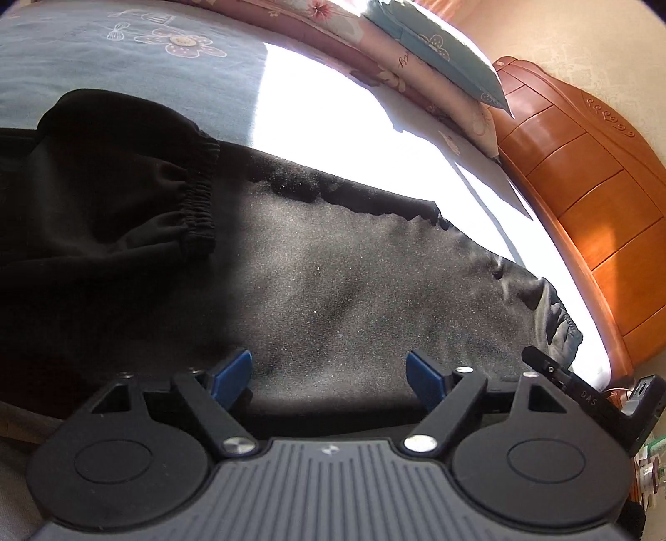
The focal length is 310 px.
As for pixel (487, 80) and pixel (80, 167), the farther away is pixel (487, 80).
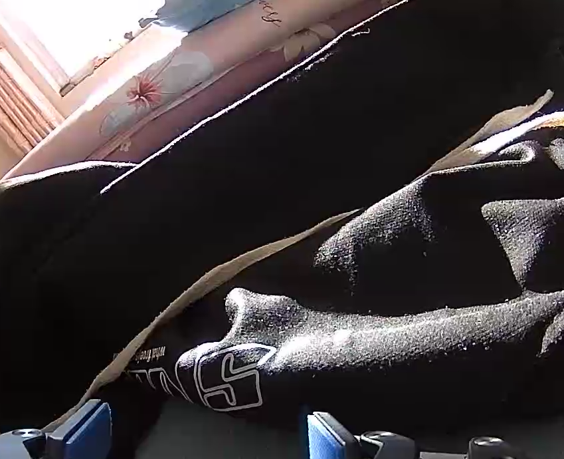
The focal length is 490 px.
As for pixel (196, 432) and pixel (203, 376), the farther away is pixel (196, 432).
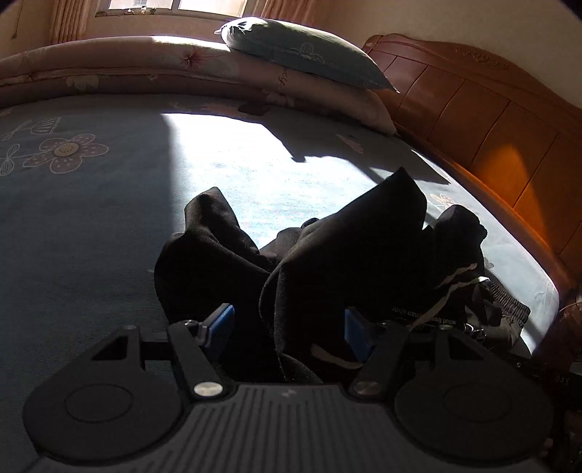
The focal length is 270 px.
As for pixel (397, 101) and pixel (233, 142), the farther away is pixel (397, 101).
